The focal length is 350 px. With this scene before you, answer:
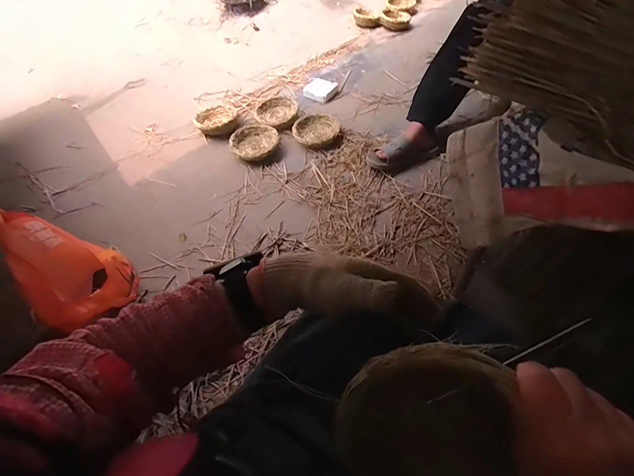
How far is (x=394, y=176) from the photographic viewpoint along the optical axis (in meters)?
1.246

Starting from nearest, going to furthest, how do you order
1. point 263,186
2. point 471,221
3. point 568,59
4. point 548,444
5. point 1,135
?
point 548,444 < point 568,59 < point 471,221 < point 263,186 < point 1,135

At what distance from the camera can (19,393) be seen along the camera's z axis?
23.3 centimetres

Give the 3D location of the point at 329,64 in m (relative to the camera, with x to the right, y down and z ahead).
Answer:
(0.061, -0.876, 1.785)

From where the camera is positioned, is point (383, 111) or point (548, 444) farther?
point (383, 111)

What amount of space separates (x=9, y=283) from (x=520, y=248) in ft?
4.537

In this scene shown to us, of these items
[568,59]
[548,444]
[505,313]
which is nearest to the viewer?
[548,444]

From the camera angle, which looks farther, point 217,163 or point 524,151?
point 217,163

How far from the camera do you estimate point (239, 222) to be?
1174 mm

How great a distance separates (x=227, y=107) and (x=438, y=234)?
1.043m

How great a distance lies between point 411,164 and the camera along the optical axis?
1.261 metres

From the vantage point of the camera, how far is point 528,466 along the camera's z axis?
0.233 meters

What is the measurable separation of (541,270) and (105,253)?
990 millimetres

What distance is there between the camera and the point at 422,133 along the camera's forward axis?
4.049 ft

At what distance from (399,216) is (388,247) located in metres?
0.127

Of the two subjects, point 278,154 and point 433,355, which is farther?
point 278,154

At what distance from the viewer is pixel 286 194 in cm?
123.6

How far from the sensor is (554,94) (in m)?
0.565

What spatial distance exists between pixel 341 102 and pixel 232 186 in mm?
653

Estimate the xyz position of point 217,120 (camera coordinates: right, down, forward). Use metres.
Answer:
(-0.416, -0.490, 1.483)

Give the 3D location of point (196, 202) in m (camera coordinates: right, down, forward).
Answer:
(-0.430, -0.126, 1.268)

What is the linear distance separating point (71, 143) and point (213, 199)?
2.764 feet

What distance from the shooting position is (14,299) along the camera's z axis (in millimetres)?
1055
